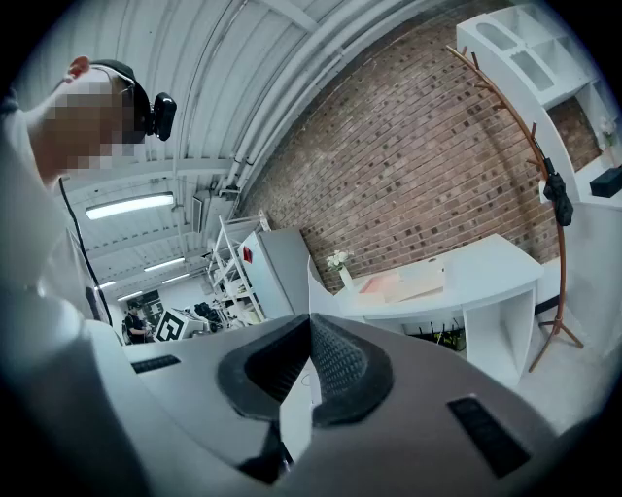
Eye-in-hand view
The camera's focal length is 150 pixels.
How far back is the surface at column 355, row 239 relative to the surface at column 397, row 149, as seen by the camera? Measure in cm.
About 43 centimeters further away.
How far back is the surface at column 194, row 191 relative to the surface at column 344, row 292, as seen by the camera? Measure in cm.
About 105 centimeters further away.
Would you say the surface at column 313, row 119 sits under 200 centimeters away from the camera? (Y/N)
Y
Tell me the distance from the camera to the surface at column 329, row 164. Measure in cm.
About 128 centimeters from the camera.
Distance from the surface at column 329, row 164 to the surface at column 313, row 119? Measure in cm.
Best guess: 56 centimeters.
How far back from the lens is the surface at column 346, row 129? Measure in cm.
108 centimeters.
